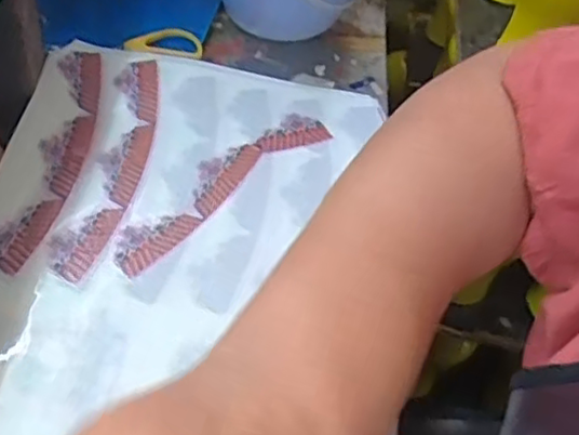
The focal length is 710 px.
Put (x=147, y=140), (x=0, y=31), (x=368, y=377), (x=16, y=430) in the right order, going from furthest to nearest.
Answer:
(x=147, y=140), (x=0, y=31), (x=16, y=430), (x=368, y=377)

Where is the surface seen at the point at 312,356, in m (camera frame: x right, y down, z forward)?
(0.007, 0.043, 0.227)

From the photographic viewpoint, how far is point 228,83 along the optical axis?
56.8 cm

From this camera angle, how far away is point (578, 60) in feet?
0.979

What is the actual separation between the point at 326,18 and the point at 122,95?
0.183 metres

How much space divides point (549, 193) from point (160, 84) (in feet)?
1.120

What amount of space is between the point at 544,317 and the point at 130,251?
252mm

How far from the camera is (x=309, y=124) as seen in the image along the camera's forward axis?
554 mm

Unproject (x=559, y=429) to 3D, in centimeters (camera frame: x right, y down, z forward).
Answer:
(9.5, 7.4, 26.3)

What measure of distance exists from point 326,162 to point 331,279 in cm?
28.9

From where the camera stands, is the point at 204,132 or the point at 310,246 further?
the point at 204,132

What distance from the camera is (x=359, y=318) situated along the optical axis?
242mm

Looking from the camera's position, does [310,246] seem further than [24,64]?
No

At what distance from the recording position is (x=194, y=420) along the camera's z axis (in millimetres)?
196

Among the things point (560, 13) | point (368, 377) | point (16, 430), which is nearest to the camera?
point (368, 377)

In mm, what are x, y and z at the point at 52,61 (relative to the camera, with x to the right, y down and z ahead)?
(-186, -122, 545)

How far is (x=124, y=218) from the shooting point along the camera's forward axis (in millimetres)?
476

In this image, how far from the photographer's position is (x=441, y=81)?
34.5 centimetres

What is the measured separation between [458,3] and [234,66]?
369 mm

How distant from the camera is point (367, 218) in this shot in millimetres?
272

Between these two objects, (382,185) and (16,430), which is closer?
(382,185)

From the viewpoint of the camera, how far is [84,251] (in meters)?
0.457

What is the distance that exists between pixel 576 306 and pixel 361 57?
0.368 m
